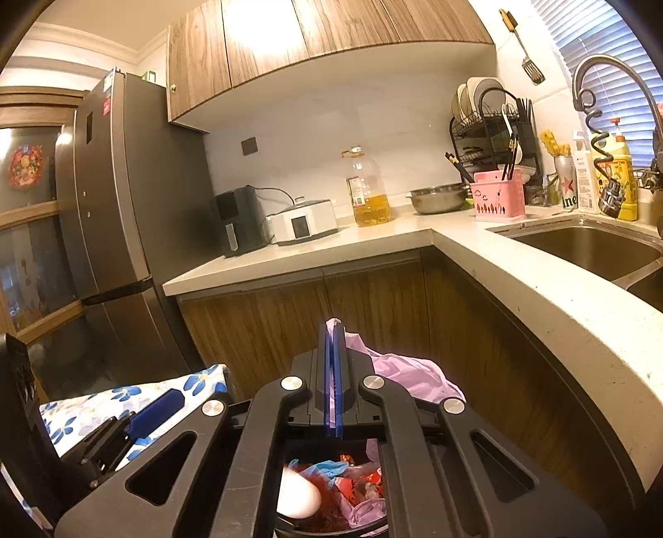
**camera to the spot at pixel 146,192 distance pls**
80.2 cm

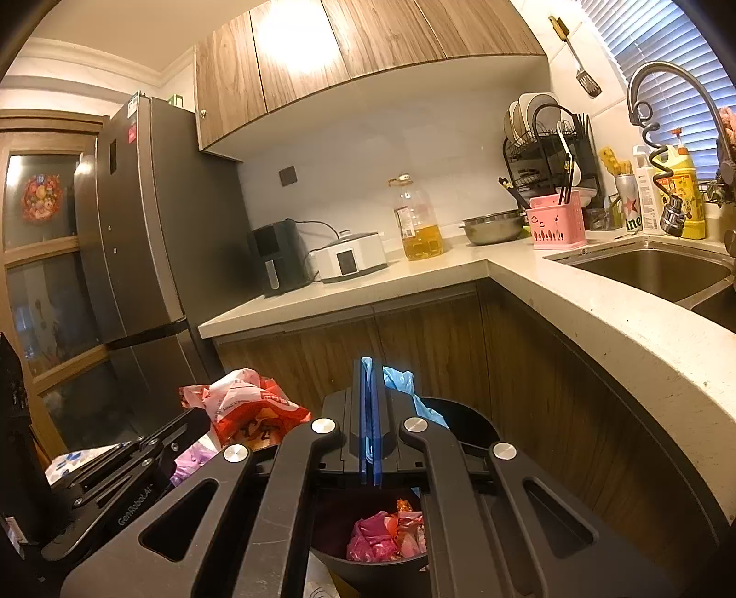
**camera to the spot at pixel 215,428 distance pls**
15.3 cm

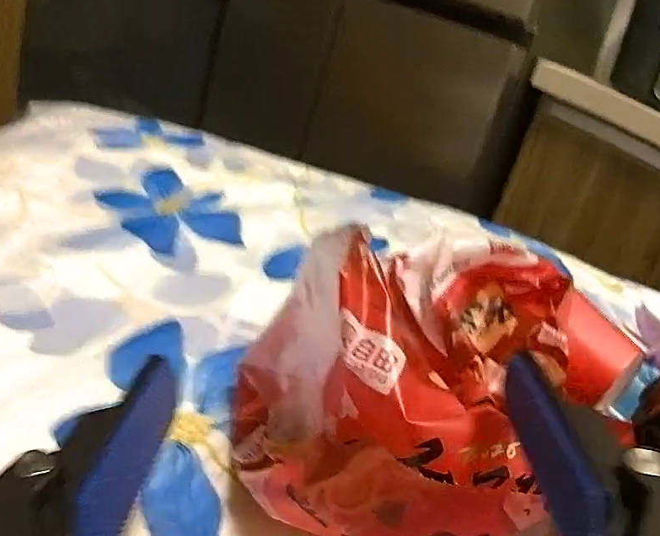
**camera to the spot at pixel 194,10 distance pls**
110.8 cm

